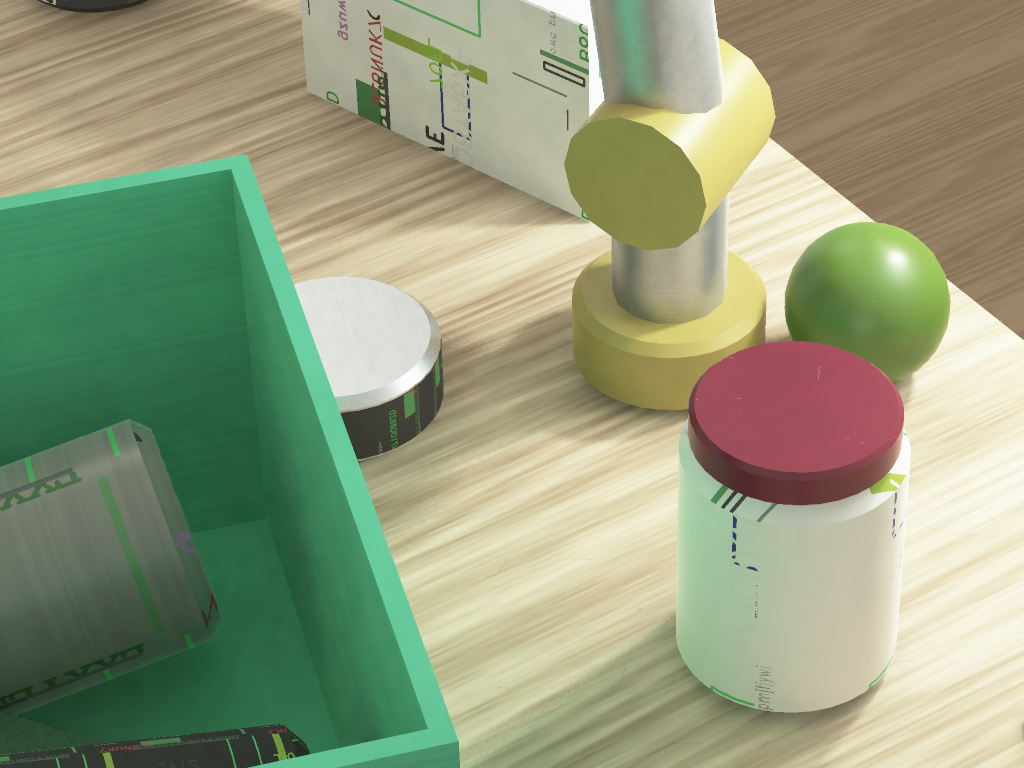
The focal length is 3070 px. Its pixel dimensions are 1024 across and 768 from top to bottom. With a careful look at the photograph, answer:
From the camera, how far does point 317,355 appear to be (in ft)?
3.303

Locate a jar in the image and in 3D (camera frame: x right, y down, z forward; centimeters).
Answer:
(791, 526), at (9.5, 4.9, 104.7)

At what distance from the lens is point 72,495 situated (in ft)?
3.455

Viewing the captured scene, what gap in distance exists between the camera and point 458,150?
1.376 meters

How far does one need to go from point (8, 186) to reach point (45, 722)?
0.340 metres

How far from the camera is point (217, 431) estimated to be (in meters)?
1.162

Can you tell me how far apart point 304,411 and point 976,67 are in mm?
2162

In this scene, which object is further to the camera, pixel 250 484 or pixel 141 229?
pixel 250 484

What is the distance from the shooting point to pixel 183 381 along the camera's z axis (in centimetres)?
114.2

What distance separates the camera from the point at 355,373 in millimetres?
1212

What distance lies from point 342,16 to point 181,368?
293mm

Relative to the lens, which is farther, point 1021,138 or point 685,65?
point 1021,138

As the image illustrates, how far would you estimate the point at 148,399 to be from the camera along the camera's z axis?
1.143m

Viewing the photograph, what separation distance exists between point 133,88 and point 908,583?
1.555 feet

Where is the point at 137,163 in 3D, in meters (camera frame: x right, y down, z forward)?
(-0.169, -0.099, 1.386)

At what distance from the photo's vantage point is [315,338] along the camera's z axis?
1229 mm

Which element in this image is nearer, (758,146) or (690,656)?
(690,656)

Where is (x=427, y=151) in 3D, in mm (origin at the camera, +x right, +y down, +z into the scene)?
(-38, -105, 1387)
